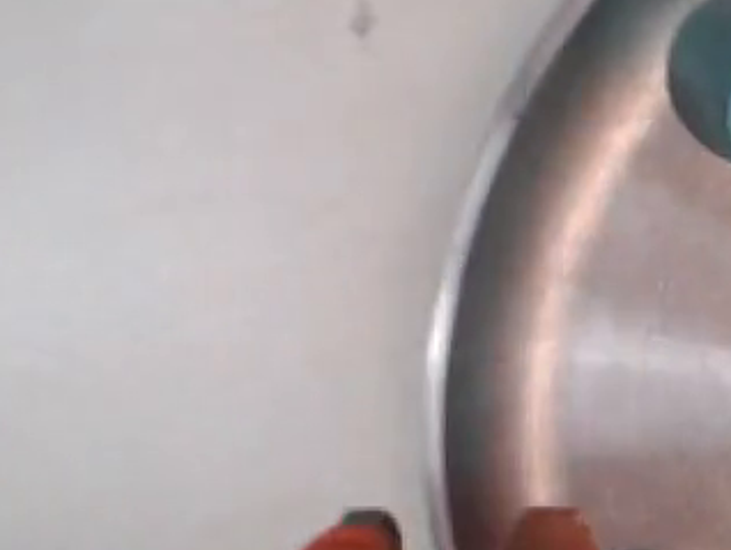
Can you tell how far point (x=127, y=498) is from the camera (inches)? 9.1
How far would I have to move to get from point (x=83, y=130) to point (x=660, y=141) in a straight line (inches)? 4.1
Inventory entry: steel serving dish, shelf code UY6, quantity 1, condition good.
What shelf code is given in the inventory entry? UY6
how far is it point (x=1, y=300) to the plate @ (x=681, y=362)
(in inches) 5.1
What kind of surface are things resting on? A plain, off-white surface
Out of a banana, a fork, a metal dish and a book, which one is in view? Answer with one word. Dish
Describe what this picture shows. A shiny round metal dish, partly out of frame on the right, sits on a pale surface with a dark teal object at its upper right and orange-red tips at the bottom edge.
